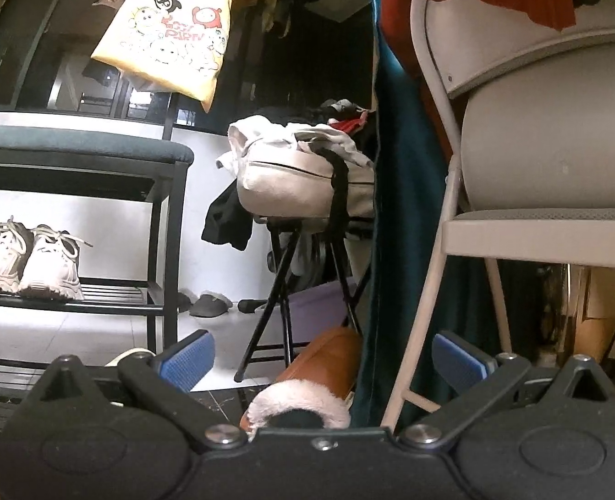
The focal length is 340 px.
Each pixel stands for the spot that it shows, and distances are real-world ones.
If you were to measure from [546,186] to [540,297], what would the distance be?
1.580 feet

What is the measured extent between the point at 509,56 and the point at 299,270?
1.295 meters

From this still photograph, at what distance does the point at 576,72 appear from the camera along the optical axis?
0.228 m

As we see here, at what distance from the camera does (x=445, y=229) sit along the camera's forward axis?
39.7 cm

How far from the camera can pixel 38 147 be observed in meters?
0.330

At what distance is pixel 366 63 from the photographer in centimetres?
220.4

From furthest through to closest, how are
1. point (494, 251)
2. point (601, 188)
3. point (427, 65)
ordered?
point (427, 65) → point (494, 251) → point (601, 188)

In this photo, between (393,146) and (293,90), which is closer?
(393,146)

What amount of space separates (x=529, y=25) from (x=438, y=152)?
0.959ft

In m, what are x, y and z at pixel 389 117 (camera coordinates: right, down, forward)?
(0.134, -0.218, 0.522)

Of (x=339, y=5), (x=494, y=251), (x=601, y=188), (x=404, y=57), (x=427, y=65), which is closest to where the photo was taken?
(x=601, y=188)

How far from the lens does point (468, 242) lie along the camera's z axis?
35.8 cm

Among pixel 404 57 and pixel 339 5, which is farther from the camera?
pixel 339 5

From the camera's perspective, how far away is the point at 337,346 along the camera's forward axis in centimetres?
54.5

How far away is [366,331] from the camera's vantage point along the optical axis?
0.487 metres

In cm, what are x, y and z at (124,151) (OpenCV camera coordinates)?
(-24.5, -13.1, 39.6)

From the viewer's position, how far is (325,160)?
540 mm

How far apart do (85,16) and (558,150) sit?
2487mm

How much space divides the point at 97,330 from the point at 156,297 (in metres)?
0.777

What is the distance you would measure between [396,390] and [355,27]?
2698mm

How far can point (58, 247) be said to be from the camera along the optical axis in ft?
1.353

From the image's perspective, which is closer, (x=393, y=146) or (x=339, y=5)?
(x=393, y=146)

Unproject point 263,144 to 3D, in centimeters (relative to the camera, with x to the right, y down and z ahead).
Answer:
(-6.9, -16.5, 51.6)
